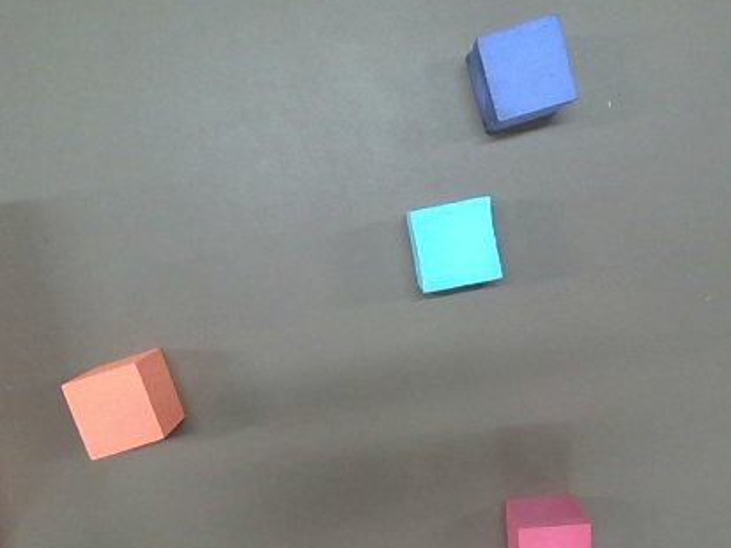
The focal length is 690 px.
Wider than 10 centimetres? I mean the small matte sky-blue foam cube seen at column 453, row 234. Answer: nope
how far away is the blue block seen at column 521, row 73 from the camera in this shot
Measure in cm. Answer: It's roughly 47.2 centimetres from the lens.
